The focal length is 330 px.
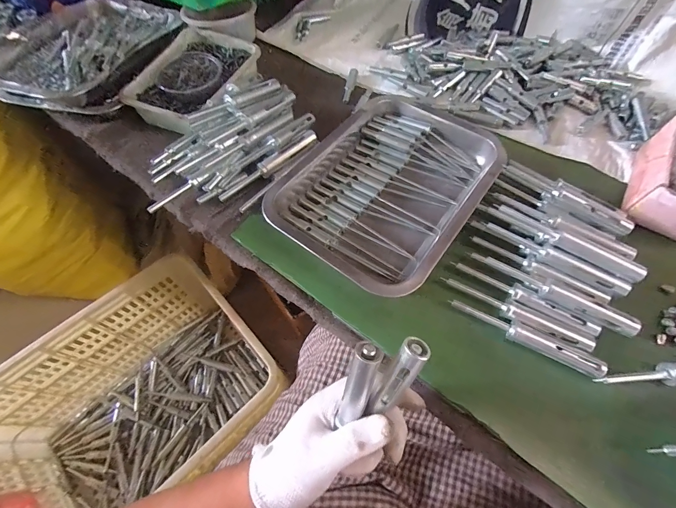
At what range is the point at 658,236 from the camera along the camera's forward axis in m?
0.377

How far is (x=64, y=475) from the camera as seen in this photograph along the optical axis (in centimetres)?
75.6

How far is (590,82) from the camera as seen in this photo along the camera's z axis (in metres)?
0.457

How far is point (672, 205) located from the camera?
33.4cm

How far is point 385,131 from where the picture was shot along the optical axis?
16.38 inches

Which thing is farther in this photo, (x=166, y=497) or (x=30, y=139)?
(x=30, y=139)

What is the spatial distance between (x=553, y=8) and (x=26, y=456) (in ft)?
4.421

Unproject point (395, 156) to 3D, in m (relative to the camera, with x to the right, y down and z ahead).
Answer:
(0.071, -0.121, 0.407)

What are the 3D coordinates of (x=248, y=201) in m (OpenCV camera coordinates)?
(-0.104, -0.061, 0.382)

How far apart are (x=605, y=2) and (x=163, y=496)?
77.6 cm

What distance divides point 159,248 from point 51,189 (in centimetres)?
31.7

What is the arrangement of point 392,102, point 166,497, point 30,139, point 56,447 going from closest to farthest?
point 166,497 → point 392,102 → point 30,139 → point 56,447

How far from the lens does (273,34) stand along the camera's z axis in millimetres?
560

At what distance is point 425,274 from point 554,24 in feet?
1.685

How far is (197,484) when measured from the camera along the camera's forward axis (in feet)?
0.870

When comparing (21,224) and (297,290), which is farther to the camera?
(21,224)

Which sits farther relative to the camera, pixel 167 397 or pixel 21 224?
pixel 167 397

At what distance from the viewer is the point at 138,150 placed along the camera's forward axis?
0.432 metres

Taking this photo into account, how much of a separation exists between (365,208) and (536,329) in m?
0.209

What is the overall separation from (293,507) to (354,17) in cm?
69.1

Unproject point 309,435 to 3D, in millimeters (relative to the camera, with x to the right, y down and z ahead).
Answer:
(-20, 129, 233)

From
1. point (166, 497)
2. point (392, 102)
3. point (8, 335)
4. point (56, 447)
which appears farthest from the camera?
point (8, 335)

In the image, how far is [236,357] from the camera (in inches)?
34.00
